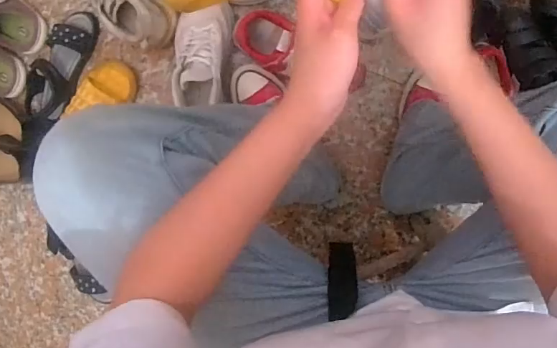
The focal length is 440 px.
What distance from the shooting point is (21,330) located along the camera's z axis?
2.808 ft

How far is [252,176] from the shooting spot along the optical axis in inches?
13.05

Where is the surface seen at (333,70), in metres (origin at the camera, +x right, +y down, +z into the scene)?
(0.040, -0.076, 0.314)

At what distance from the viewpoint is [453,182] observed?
54.5 centimetres

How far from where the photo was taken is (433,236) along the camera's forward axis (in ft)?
2.101

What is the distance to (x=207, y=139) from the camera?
45.0 cm

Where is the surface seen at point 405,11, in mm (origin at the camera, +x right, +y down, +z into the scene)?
(92, -117, 295)

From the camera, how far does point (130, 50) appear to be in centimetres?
75.2

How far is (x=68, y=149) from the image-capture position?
0.347m

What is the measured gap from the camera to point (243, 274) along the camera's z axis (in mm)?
429

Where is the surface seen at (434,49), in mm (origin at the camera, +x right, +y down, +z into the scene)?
(113, -89, 297)

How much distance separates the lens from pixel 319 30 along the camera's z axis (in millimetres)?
311
